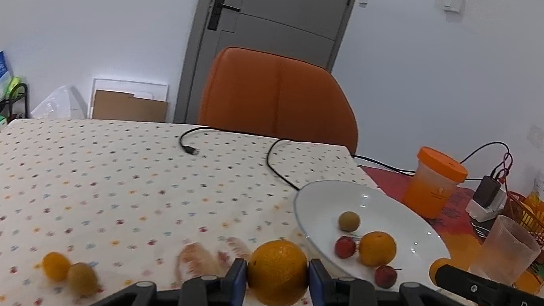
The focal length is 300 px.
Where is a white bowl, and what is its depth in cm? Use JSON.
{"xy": [320, 201], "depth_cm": 37.5}
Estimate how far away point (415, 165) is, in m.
1.114
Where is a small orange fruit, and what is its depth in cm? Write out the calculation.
Position in the image: (377, 246)
Endpoints: (377, 231), (377, 266)
Size in pixels = 266 − 231 = 35 px
Real size ≈ 3.9 cm
Distance = focal length × real size ÷ size in pixels = 300 × 3.9 ÷ 35 = 33.4 cm
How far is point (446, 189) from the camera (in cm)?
46.8
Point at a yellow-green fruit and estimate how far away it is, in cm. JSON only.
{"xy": [83, 278], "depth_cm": 18.3}
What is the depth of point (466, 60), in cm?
84.3
